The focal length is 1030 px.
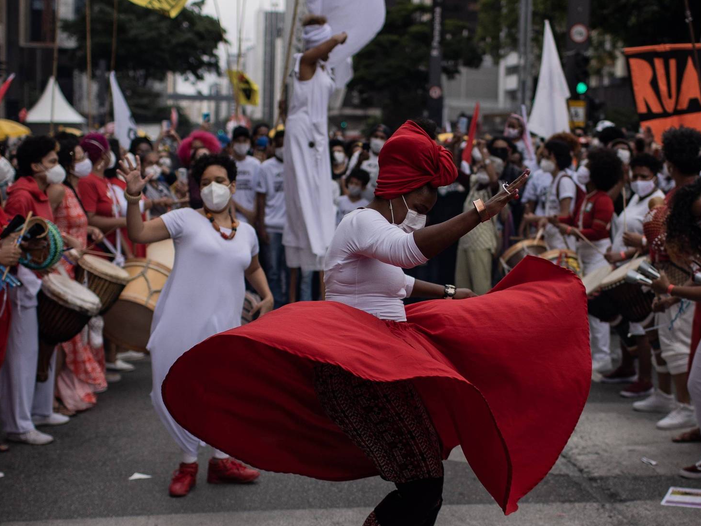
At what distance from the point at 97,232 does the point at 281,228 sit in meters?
4.02

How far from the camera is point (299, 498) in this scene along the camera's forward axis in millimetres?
6094

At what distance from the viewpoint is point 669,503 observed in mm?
6005

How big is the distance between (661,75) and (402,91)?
176 ft

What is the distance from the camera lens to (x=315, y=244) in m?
8.73

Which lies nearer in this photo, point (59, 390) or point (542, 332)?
point (542, 332)

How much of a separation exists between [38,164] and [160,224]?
1773mm

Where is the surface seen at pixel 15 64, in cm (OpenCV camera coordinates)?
(-1324, -783, 4144)

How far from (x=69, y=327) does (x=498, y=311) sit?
416 centimetres

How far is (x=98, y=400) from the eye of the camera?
354 inches

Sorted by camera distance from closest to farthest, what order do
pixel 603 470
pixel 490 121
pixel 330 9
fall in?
pixel 603 470, pixel 330 9, pixel 490 121

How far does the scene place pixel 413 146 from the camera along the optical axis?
4.02m

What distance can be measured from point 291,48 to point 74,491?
20.2ft

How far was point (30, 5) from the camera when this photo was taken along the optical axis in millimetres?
64947

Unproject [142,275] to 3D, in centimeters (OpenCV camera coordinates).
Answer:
(-165, 10, 822)

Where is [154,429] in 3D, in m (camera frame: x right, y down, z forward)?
(-1.50, 1.27, 7.90)

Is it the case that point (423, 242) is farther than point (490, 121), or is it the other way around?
point (490, 121)

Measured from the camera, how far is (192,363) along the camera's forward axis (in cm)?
403

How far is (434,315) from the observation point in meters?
4.09

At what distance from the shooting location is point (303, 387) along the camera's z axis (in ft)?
13.7

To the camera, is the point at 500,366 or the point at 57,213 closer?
the point at 500,366

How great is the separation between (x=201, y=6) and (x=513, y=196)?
187ft

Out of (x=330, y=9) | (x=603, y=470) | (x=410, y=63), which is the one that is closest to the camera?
(x=603, y=470)
